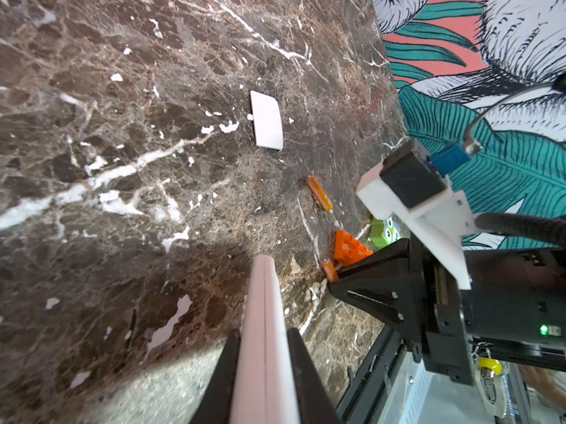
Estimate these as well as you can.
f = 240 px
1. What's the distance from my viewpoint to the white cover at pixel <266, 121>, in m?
Approx. 0.213 m.
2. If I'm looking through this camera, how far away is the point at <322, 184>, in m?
Approx. 0.275 m.
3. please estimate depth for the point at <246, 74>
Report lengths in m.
Approx. 0.212 m.
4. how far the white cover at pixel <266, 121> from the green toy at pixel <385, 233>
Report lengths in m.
Approx. 0.220 m.
